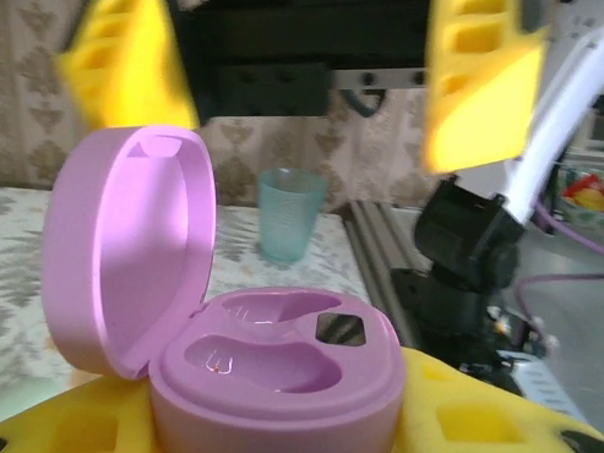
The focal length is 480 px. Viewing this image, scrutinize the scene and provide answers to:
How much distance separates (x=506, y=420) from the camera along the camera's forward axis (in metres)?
0.068

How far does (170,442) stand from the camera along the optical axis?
6.5cm

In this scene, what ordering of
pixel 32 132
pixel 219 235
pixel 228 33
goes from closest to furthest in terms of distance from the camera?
pixel 228 33, pixel 219 235, pixel 32 132

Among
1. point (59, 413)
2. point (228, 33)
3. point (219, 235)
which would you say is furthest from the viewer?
point (219, 235)

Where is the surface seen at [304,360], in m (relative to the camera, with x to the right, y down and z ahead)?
(0.000, 0.021, 0.078)

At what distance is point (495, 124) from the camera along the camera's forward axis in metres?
0.113

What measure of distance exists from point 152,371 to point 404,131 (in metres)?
0.696

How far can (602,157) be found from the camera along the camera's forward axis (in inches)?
43.69

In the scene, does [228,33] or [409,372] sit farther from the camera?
[228,33]

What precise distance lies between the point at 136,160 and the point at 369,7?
4.62 inches

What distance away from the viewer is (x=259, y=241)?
0.613 metres

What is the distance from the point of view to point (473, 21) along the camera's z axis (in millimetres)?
115

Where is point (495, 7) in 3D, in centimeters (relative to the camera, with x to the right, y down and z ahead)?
(4.9, -5.5, 12.0)

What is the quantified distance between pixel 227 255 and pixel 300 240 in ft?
0.297

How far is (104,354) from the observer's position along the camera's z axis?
62 mm

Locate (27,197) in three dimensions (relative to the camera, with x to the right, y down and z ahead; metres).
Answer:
(-0.383, -0.040, 0.639)

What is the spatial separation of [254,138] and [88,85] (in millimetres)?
581

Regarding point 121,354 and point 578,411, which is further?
point 578,411

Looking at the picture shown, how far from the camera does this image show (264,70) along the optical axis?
185 millimetres

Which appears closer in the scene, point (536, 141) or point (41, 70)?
point (536, 141)

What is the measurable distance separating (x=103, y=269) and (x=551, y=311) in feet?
1.931

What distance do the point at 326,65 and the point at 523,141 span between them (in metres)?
0.086

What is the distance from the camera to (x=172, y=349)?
0.240ft
